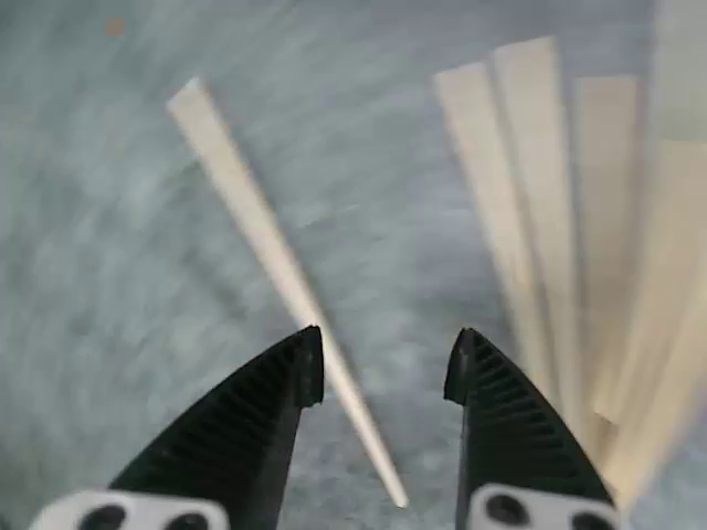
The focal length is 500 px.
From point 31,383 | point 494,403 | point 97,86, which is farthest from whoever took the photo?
point 31,383

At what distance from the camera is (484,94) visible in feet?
0.51

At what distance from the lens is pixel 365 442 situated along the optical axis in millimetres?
221

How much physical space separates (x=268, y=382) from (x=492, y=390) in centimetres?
4.8

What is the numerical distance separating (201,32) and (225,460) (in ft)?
0.39

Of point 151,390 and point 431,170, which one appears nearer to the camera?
point 431,170

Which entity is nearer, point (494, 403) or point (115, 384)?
point (494, 403)

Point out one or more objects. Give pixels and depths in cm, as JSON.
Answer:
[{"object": "fan", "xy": [551, 210], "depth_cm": 17.2}]

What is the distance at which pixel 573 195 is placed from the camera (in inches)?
6.71

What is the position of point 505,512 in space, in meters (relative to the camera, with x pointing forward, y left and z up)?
(0.075, -0.023, -0.037)

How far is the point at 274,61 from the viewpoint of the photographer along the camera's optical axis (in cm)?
15.0

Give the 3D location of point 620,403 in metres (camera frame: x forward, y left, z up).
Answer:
(0.212, -0.114, -0.060)

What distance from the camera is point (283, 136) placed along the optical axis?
16.0 cm

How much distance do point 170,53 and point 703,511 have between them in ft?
1.02

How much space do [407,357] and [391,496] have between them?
82 mm

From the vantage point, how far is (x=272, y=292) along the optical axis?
18.5 cm

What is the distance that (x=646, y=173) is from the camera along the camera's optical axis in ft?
0.55

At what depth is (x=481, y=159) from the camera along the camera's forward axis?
0.16 meters
